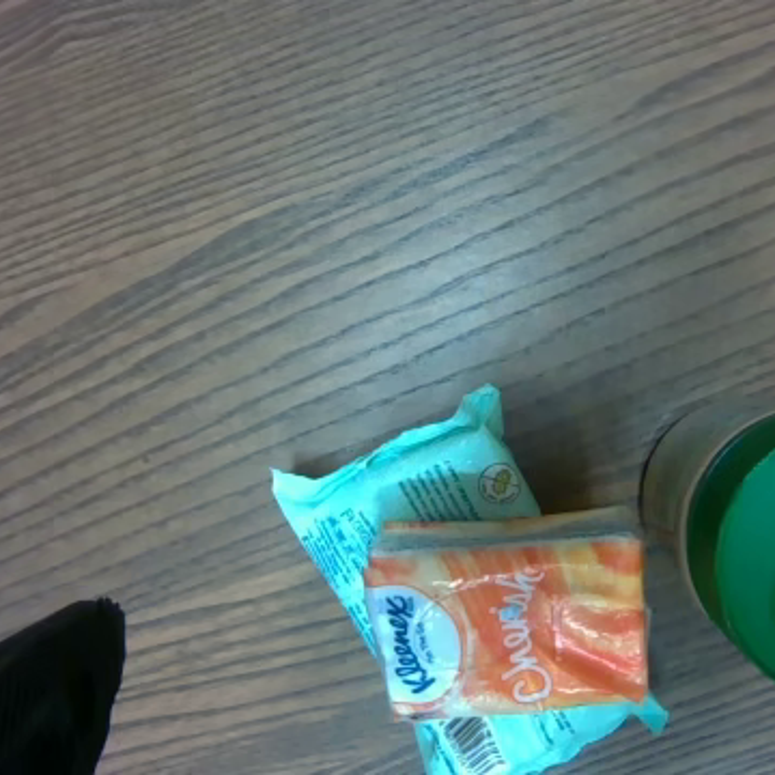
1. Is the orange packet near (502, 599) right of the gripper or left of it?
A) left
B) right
B)
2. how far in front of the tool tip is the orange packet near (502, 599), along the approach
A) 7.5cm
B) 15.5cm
A)
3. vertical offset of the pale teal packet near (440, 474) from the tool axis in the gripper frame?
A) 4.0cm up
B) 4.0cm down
B)
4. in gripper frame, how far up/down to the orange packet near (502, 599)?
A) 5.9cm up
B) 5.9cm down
B)
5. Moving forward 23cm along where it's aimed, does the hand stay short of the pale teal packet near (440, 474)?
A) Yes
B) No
B)
